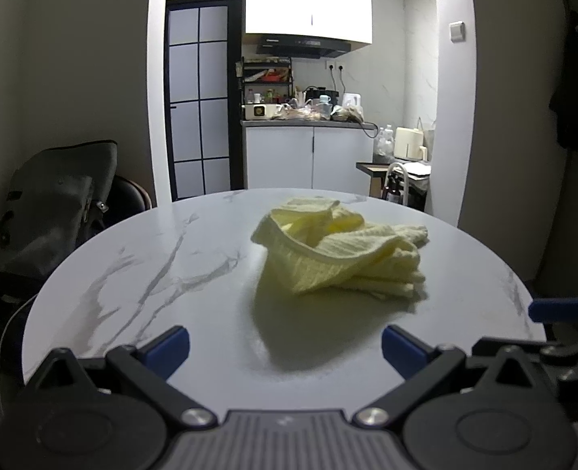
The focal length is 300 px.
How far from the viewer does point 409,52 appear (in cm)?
224.6

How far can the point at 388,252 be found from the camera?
0.849 ft

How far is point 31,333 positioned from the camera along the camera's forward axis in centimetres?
17.5

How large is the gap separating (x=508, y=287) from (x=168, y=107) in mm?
2603

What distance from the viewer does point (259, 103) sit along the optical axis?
1.98 meters

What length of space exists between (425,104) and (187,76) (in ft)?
6.63

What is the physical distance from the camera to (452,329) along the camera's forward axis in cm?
21.5

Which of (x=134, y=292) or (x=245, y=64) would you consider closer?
(x=134, y=292)

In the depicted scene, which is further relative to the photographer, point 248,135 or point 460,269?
point 248,135

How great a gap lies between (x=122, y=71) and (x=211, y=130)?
178.3 centimetres

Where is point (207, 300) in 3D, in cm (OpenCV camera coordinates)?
(-7.0, 5.5, 24.5)

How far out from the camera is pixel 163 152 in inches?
37.89

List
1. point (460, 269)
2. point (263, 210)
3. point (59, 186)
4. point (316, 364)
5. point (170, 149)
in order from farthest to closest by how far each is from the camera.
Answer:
point (170, 149)
point (59, 186)
point (263, 210)
point (460, 269)
point (316, 364)

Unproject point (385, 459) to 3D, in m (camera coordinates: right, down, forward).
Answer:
(0.018, 0.040, 0.040)

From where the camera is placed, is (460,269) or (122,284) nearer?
(122,284)

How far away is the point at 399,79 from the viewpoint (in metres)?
2.39

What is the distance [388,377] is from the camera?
0.567 ft

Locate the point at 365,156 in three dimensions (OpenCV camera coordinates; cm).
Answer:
(58.3, -60.1, 217.5)

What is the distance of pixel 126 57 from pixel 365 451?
0.96 meters

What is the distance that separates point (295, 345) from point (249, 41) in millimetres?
2433

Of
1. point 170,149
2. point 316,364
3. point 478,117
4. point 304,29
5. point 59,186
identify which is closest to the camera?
point 316,364

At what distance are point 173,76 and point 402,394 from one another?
8.829 feet

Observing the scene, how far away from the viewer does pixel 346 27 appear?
1.82m
